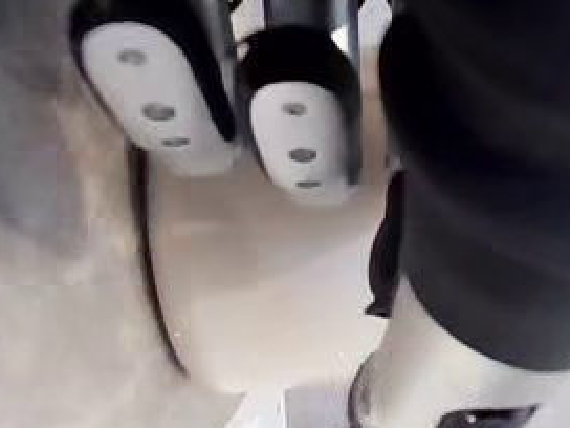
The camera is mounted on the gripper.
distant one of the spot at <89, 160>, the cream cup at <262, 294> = The cream cup at <262, 294>
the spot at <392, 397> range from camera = 0.101 m
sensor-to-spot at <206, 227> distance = 0.153 m
